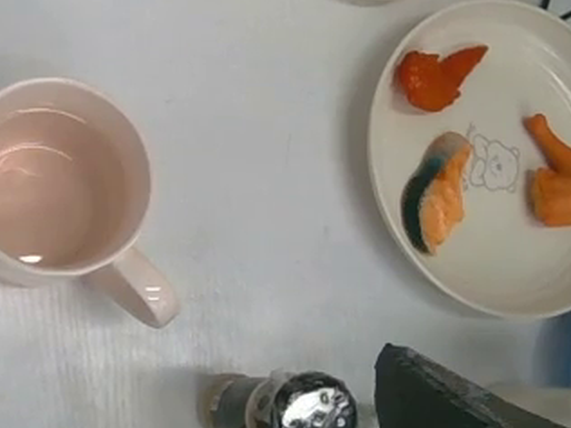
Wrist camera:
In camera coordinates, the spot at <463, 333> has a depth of 50.3 cm.
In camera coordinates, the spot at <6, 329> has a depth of 38.9 cm.
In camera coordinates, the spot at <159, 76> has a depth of 44.8 cm.
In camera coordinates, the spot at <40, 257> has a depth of 39.9 cm.
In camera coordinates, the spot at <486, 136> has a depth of 52.9 cm.
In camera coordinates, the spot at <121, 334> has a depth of 41.4 cm.
